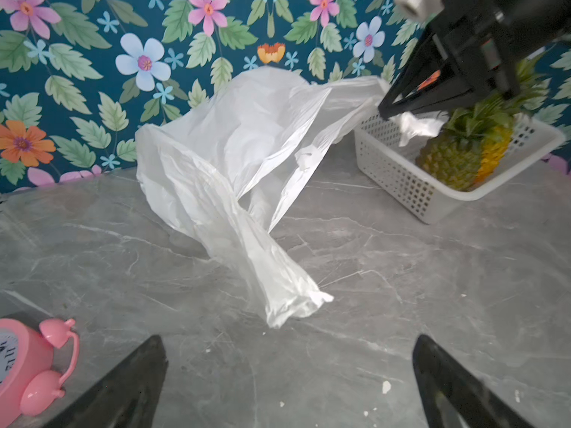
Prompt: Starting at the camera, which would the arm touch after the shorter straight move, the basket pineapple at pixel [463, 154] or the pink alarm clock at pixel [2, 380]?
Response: the pink alarm clock

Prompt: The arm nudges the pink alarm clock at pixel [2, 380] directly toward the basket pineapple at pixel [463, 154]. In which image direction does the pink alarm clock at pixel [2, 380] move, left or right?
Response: right

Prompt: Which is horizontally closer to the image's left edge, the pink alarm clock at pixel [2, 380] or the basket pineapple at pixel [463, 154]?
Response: the pink alarm clock

